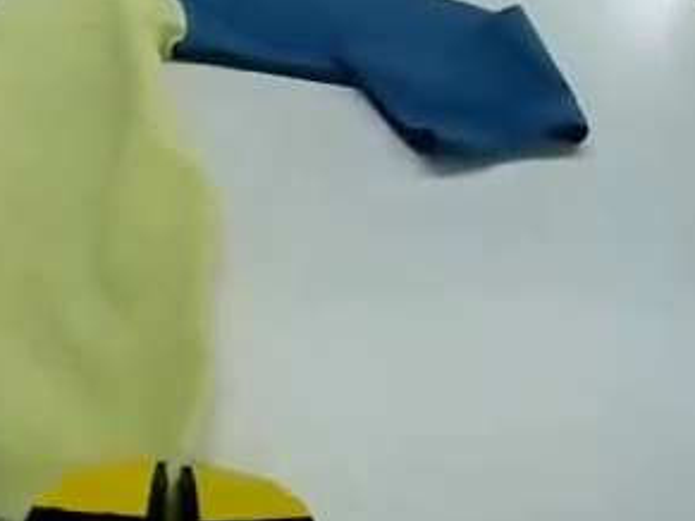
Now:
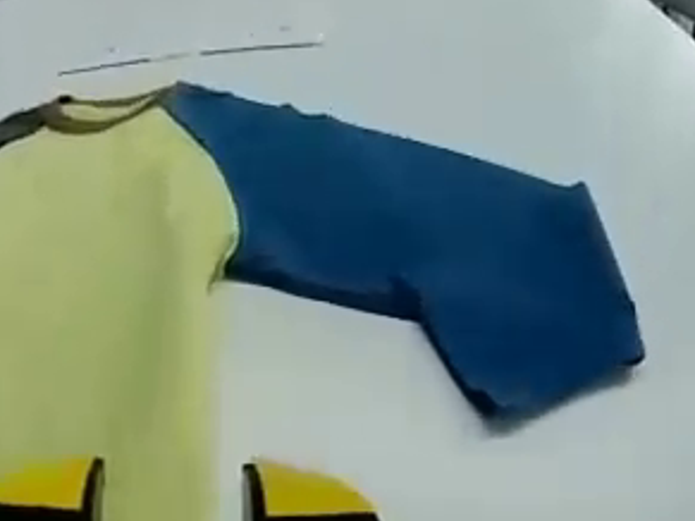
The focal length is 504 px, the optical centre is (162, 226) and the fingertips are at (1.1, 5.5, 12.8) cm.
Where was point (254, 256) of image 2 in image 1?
[201, 44]
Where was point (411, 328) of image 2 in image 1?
[353, 92]
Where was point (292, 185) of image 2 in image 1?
out of view
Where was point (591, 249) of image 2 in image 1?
[528, 52]
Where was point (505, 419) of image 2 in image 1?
[446, 163]
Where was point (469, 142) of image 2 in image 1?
out of view
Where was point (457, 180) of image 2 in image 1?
[396, 2]
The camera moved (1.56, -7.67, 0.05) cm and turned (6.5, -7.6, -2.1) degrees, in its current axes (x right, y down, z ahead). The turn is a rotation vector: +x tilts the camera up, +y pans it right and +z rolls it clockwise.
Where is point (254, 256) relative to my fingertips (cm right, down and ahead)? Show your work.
In image 1: (201, 44)
Lens distortion: small
Without the rotation = (201, 44) rotated by (-6.5, 7.6, 2.1) degrees = (273, 106)
Disparity in y = 106 - 256 = -150 px
Pixels from centre = 106 - 226 = -120 px
Depth = (focal length * move down - pixels from centre * move ahead) / disparity = (504 * (-7.67) - (-120) * 0.05) / (-150) = (-3865.68 - (-6)) / (-150) = -3859.68 / (-150) = 25.7 cm
Right of the camera = (x - centre x) * depth / focal length = (254 - 162) * 25.7 / 504 = 4.7 cm
Down from the camera = (y - centre y) * depth / focal length = (256 - 226) * 25.7 / 504 = 1.5 cm
Offset = (right, down, depth) - fingertips = (4.7, 1.5, 25.7) - (1.1, 5.5, 12.8) = (3.6, -4.0, 12.9) cm
Is that point where the fingertips would close? no
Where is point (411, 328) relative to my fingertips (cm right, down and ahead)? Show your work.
In image 1: (353, 92)
Lens distortion: too large to triangulate
Depth by eye ≈ 19.5 cm
Right of the camera ≈ 10.7 cm
Down from the camera ≈ 4.4 cm
Offset = (right, down, depth) - fingertips = (10.7, 4.4, 19.5) - (1.1, 5.5, 12.8) = (9.6, -1.1, 6.7) cm
Is that point where the fingertips would close? no
